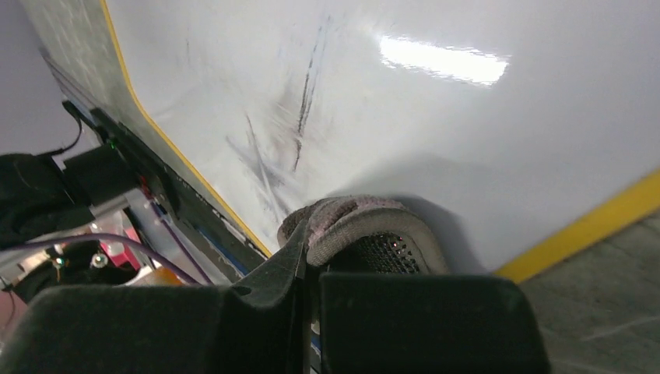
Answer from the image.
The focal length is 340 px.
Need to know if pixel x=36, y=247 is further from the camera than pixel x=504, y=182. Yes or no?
yes
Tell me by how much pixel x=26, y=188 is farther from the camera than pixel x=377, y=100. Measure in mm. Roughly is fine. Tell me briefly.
That's about 218 mm.
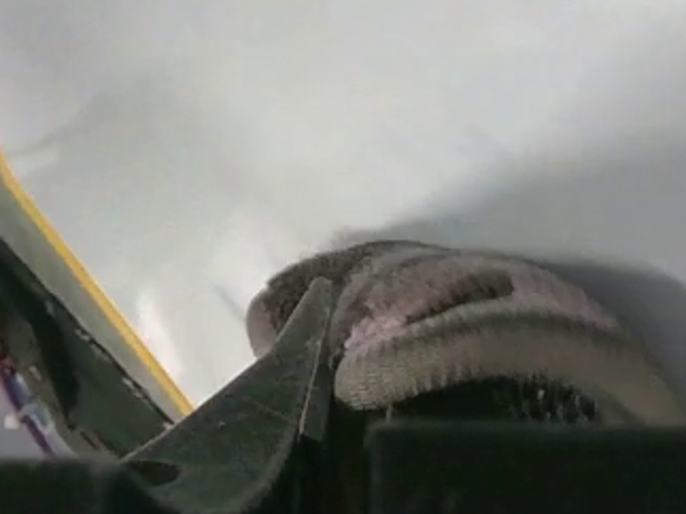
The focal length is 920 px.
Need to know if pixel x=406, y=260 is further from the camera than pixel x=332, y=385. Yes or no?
yes
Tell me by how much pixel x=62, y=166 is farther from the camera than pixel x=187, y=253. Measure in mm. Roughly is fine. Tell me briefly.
That's about 47 mm.
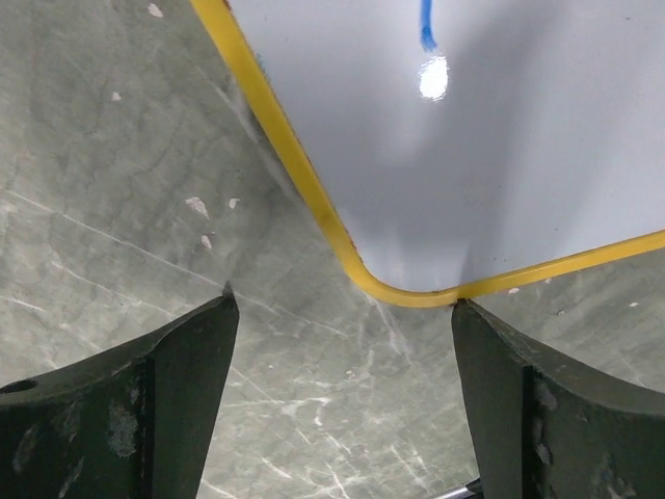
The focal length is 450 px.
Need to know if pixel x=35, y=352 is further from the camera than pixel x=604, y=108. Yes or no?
yes
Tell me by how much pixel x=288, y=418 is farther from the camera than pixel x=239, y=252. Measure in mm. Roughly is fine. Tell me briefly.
That's about 65 mm.
